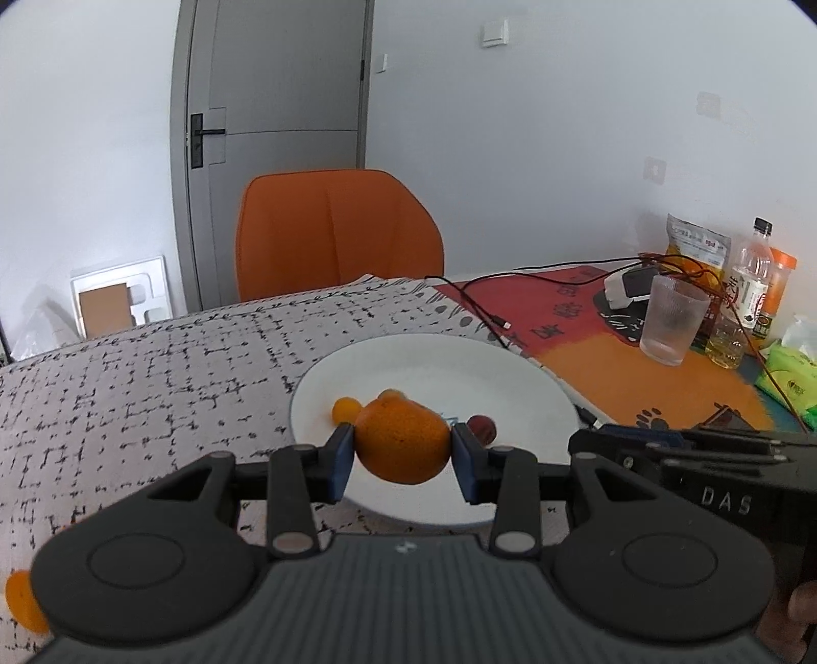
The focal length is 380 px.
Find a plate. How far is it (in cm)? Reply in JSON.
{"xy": [458, 377], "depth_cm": 33.2}
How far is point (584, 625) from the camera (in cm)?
3.8
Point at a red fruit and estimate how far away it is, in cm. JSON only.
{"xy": [483, 423], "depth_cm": 26.5}
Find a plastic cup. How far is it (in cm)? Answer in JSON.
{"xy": [676, 310], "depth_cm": 38.0}
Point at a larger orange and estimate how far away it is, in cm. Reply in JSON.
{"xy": [401, 439], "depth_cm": 12.6}
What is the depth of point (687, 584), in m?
0.039
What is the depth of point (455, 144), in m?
1.132
